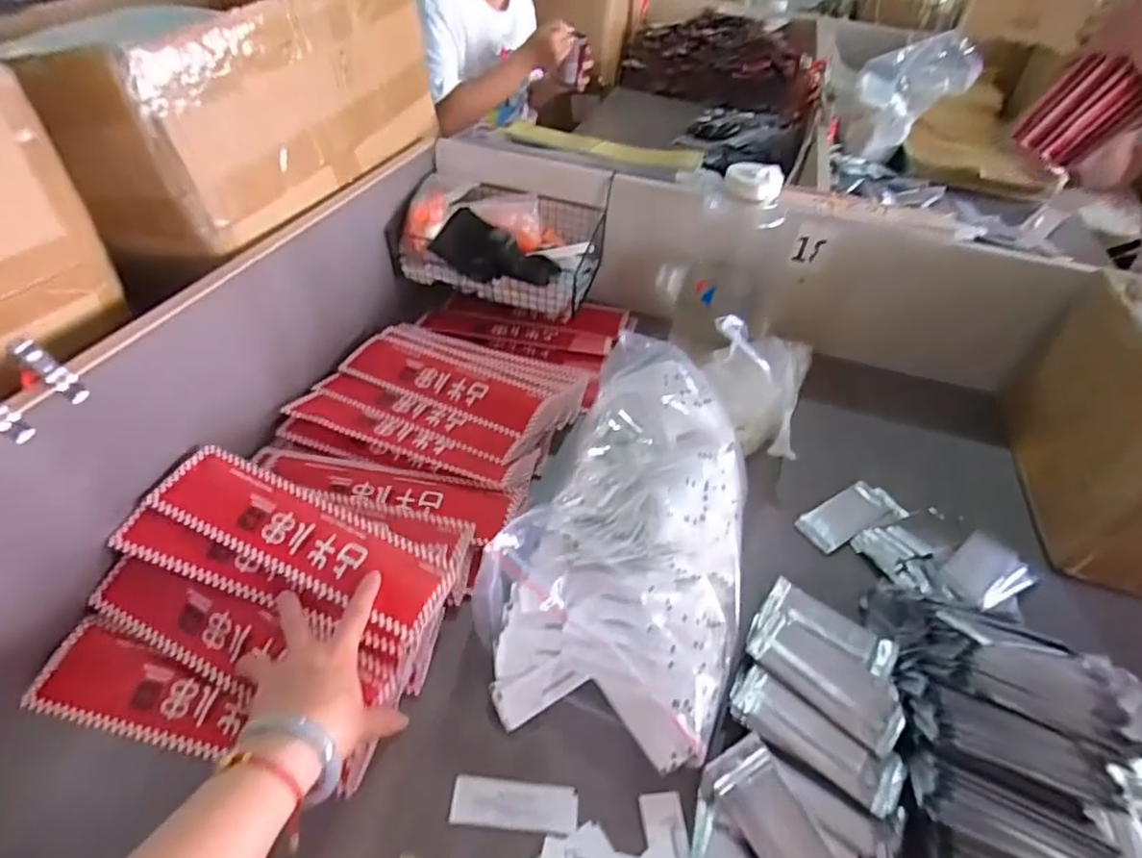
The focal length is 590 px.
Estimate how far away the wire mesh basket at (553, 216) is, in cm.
82.6
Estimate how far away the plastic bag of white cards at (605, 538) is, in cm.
54.0
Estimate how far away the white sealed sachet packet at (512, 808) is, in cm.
44.3
